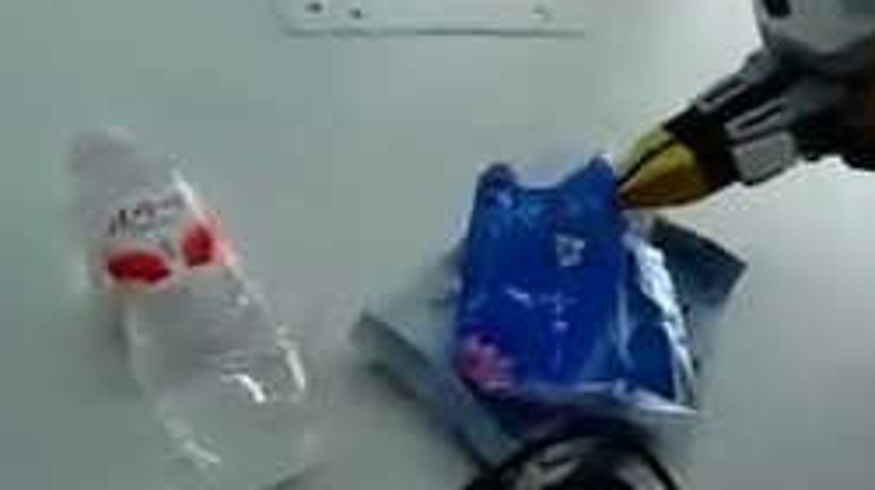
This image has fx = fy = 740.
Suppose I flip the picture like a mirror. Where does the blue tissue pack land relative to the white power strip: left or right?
Left

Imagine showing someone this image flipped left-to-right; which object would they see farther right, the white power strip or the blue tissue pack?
The white power strip

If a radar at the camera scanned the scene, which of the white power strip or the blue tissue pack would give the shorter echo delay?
The blue tissue pack

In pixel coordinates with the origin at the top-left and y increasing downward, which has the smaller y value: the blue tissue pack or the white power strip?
The white power strip

